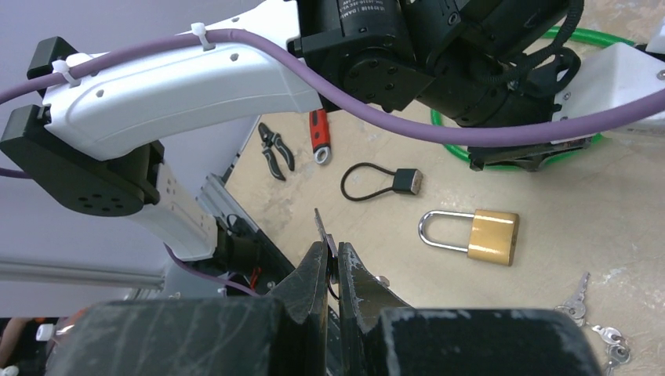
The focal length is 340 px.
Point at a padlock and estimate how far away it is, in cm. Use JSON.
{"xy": [495, 225], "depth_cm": 36.9}
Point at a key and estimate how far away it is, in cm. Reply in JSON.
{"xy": [573, 303], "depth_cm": 31.8}
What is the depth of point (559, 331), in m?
0.032
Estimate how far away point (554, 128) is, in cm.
14.8
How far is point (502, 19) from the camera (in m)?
0.197
